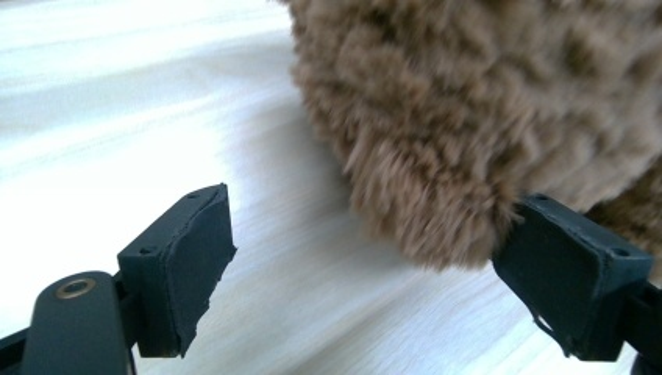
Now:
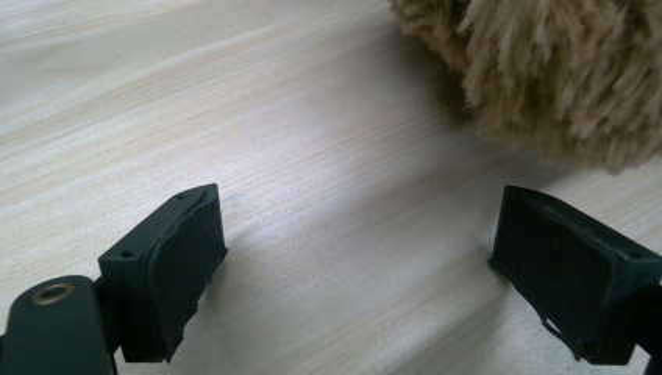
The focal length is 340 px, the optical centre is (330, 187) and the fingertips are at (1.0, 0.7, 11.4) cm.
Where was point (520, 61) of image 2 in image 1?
[376, 203]
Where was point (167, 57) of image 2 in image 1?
[107, 121]
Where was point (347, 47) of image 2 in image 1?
[272, 125]
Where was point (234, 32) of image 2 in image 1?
[174, 100]
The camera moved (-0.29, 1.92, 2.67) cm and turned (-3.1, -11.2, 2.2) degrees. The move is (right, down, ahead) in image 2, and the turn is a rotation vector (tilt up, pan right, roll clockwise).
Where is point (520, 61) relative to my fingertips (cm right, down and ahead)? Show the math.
Same point in image 1: (376, 203)
Lens distortion: small
Without the rotation = (376, 203) rotated by (3.1, 11.2, -2.2) degrees = (447, 182)
Shift in y = 182 − 61 = 121 px
Pixels from centre = 182 − 187 = -5 px
Depth = (focal length × move down − pixels from centre × move ahead) ÷ shift = (340 × 1.92 − (-5) × 2.67) ÷ 121 = (652.8 − (-13.35)) ÷ 121 = 666.15 ÷ 121 = 5.5 cm
Right of the camera = (x − centre x) × depth ÷ focal length = (520 − 330) × 5.5 ÷ 340 = 3.1 cm
Down from the camera = (y − centre y) × depth ÷ focal length = (61 − 187) × 5.5 ÷ 340 = -2.0 cm
From the fingertips = (right, down, depth) − fingertips = (3.1, -2.0, 5.5) − (1.0, 0.7, 11.4) = (2.1, -2.7, -5.9) cm
Between the fingers? no
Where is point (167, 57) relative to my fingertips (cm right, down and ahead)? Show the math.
Same point in image 1: (107, 121)
Lens distortion: small
Without the rotation = (107, 121) rotated by (3.1, 11.2, -2.2) degrees = (188, 116)
Shift in y = 116 − 57 = 59 px
Pixels from centre = 116 − 187 = -71 px
Depth = (focal length × move down − pixels from centre × move ahead) ÷ shift = (340 × 1.92 − (-71) × 2.67) ÷ 59 = (652.8 − (-189.57)) ÷ 59 = 842.37 ÷ 59 = 14.3 cm
Right of the camera = (x − centre x) × depth ÷ focal length = (167 − 330) × 14.3 ÷ 340 = -6.9 cm
Down from the camera = (y − centre y) × depth ÷ focal length = (57 − 187) × 14.3 ÷ 340 = -5.5 cm
From the fingertips = (right, down, depth) − fingertips = (-6.9, -5.5, 14.3) − (1.0, 0.7, 11.4) = (-7.9, -6.2, 2.9) cm
Between the fingers? no
